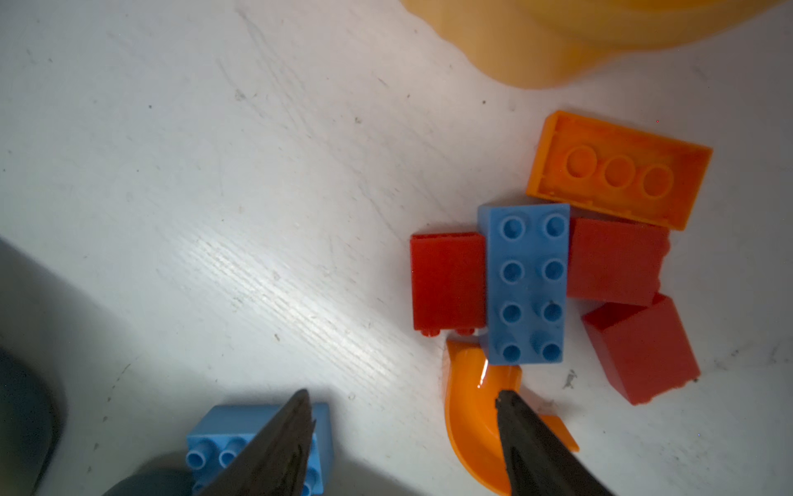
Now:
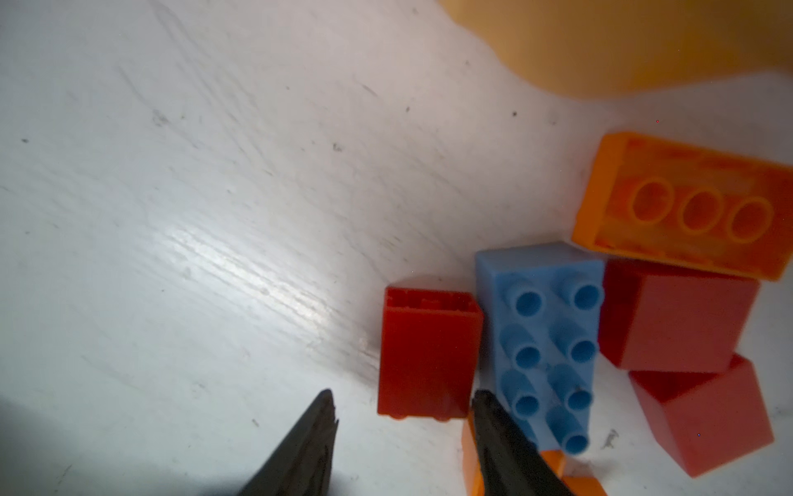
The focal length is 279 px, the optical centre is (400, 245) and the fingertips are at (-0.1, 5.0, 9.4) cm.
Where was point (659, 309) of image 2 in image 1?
[593, 246]
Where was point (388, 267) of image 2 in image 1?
[389, 211]
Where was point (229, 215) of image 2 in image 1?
[277, 165]
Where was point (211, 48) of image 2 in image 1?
[280, 51]
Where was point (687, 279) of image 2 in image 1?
[614, 224]
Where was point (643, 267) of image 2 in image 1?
[577, 212]
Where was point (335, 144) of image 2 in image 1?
[357, 118]
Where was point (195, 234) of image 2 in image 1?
[252, 178]
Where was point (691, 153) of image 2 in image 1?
[605, 127]
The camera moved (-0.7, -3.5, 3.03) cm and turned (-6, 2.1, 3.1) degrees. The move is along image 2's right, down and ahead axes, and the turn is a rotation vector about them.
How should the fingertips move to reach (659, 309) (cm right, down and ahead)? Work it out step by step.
Match in image 1: (593, 246)
Lens distortion: small
Corrected for the turn = (593, 246) rotated by (6, -2.1, -3.1) degrees = (579, 207)
Parallax in y = 207 - 309 = -102 px
Pixels from centre = 207 - 245 = -38 px
Depth = (focal length · move down - pixels from centre · move ahead) / parallax = (279 · (-3.5) - (-38) · 3.03) / (-102) = (-976.5 - (-115.14)) / (-102) = -861.36 / (-102) = 8.4 cm
Right of the camera ≈ 7.9 cm
Down from the camera ≈ 1.8 cm
Offset = (right, down, depth) - fingertips = (7.9, 1.8, 8.4) - (-0.1, 5.0, 9.4) = (8.0, -3.2, -1.0) cm
If I closed now, would that point be between the fingertips? no
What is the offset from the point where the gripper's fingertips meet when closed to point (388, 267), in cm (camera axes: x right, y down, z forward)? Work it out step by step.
Match in image 1: (389, 211)
Lens distortion: small
Corrected for the turn = (389, 211) rotated by (6, -2.1, -3.1) degrees = (376, 182)
Parallax in y = 182 - 267 = -85 px
Pixels from centre = 182 - 245 = -63 px
Depth = (focal length · move down - pixels from centre · move ahead) / parallax = (279 · (-3.5) - (-63) · 3.03) / (-85) = (-976.5 - (-190.89)) / (-85) = -785.61 / (-85) = 9.2 cm
Right of the camera = (x - centre x) · depth / focal length = (388 - 400) · 9.2 / 279 = -0.4 cm
Down from the camera = (y - centre y) · depth / focal length = (267 - 245) · 9.2 / 279 = 0.7 cm
Offset = (right, down, depth) - fingertips = (-0.4, 0.7, 9.2) - (-0.1, 5.0, 9.4) = (-0.3, -4.3, -0.2) cm
If I closed now, would that point be between the fingertips? no
